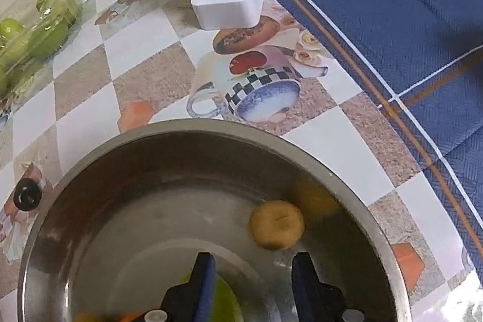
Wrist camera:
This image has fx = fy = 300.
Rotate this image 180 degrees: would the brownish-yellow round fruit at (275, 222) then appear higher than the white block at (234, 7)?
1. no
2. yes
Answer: 2
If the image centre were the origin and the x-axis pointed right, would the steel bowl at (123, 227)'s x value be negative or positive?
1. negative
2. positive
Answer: 1
